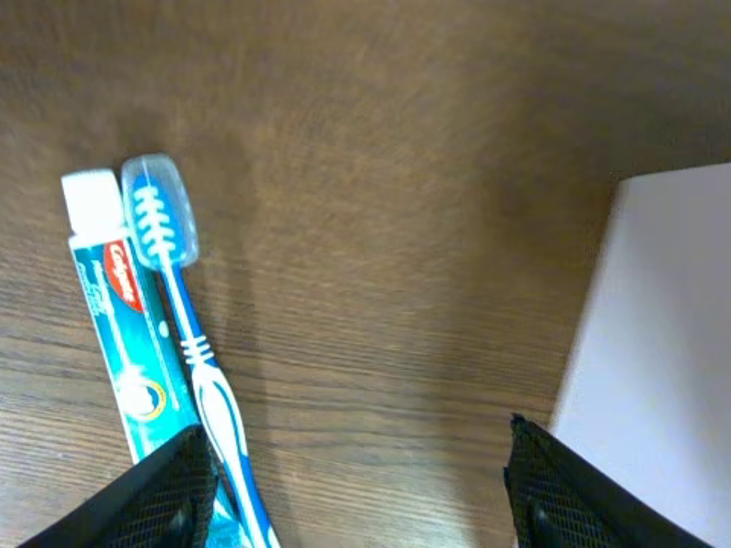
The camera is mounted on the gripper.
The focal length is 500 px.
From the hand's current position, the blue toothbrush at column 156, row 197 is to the left.
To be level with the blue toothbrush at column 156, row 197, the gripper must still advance 8.4 centimetres.
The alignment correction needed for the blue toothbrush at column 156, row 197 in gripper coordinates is 6.7 centimetres left and 2.5 centimetres up.
